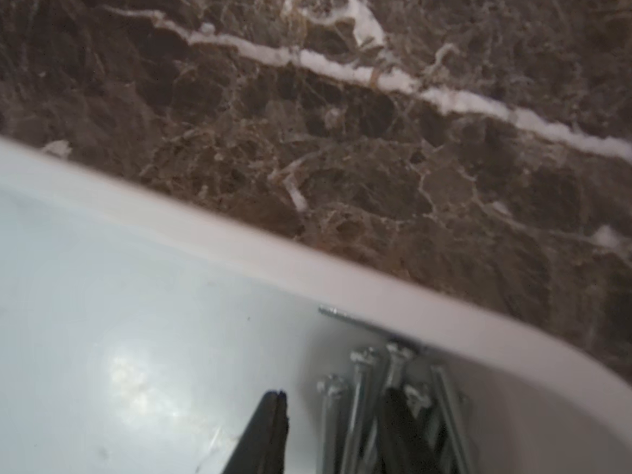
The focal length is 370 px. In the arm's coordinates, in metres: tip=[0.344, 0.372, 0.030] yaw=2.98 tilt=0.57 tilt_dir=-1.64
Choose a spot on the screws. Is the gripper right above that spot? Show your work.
Screws: at (353, 417)
Going straight down, the gripper lands at: (330, 394)
Offset right in the picture ≈ 0.007 m
Offset up in the picture ≈ -0.006 m
Picture right, in the arm's axes = (cos(yaw), sin(yaw)) = (cos(2.98), sin(2.98)) = (-0.987, 0.161)
Picture up, in the arm's axes = (-sin(yaw), cos(yaw)) = (-0.161, -0.987)
Move = offset right × picture right + offset up × picture up = 0.007 × (-0.987, 0.161) + (-0.006) × (-0.161, -0.987) = (-0.006, 0.007) m
Goal = tip + move = (0.344, 0.372) + (-0.006, 0.007) = (0.338, 0.379) m
Length of the move = √((-0.006)² + 0.007²) = 0.009 m
Lined up (within 0.02 m)? 0.009 < 0.02, so yes
